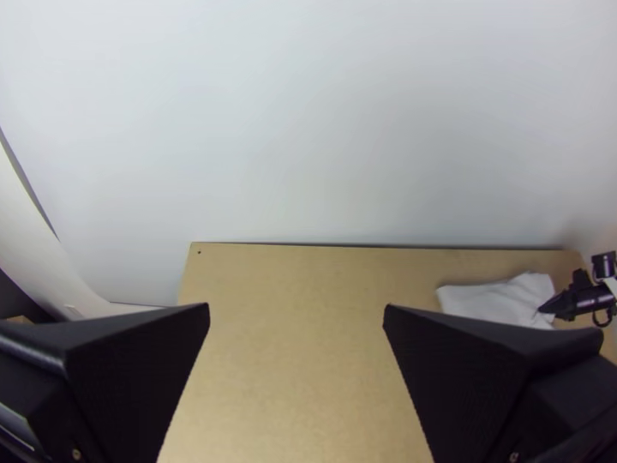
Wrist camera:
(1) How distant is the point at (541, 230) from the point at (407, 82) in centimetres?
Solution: The distance separating the point at (407, 82) and the point at (541, 230) is roughly 64 cm.
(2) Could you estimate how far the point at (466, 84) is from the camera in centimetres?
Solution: From the viewpoint of this photo, the point at (466, 84) is 36 cm away.
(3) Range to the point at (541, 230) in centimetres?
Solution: In camera coordinates, the point at (541, 230) has a depth of 66 cm.
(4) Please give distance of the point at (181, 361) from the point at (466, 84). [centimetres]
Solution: A straight line from the point at (181, 361) to the point at (466, 84) would be 48 cm long.
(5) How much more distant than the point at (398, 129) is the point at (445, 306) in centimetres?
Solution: Measured from the camera, the point at (445, 306) sits behind the point at (398, 129) by 12 cm.
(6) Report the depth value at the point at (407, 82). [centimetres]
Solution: The distance from the camera to the point at (407, 82) is 37 cm.
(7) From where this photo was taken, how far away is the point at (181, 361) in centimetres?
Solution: From the lens, the point at (181, 361) is about 8 cm away.
